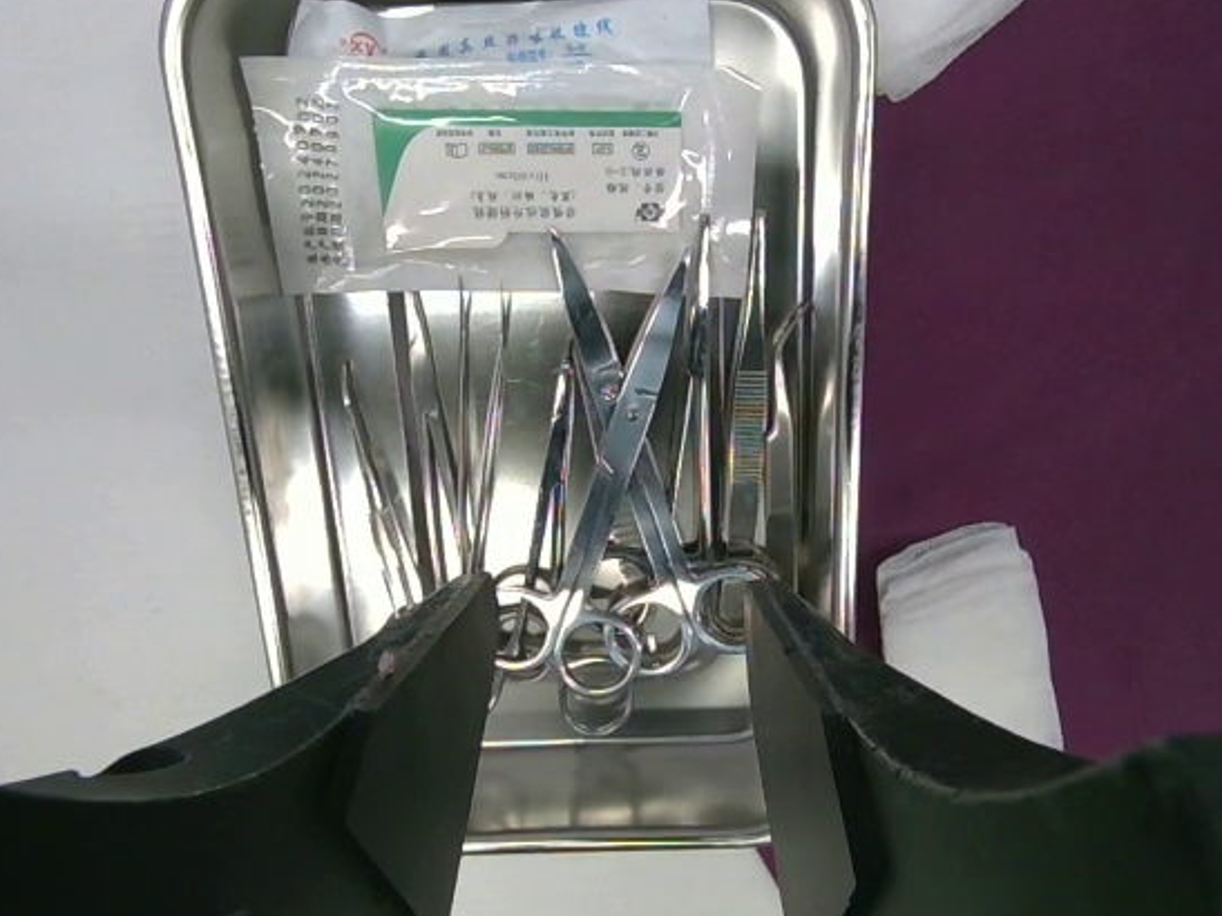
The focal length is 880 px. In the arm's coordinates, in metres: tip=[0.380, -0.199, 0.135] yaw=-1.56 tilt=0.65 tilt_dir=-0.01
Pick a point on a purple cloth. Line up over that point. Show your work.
Purple cloth: at (1115, 363)
Where the gripper would land: (625, 465)
Gap right in the image ≈ 0.145 m
Gap up in the image ≈ 0.027 m
Image right, in the arm's axes = (cos(yaw), sin(yaw)) = (cos(-1.56), sin(-1.56)) = (0.011, -1.000)
Image up, in the arm's axes = (-sin(yaw), cos(yaw)) = (1.000, 0.011)
Move = gap right × image right + gap up × image up = 0.145 × (0.011, -1.000) + 0.027 × (1.000, 0.011) = (0.029, -0.145) m
Target = tip + move = (0.380, -0.199) + (0.029, -0.145) = (0.409, -0.344) m
Length of the move = √(0.029² + (-0.145)²) = 0.148 m
Lined up to begin with (within 0.02 m)? 0.148 ≥ 0.02, so no
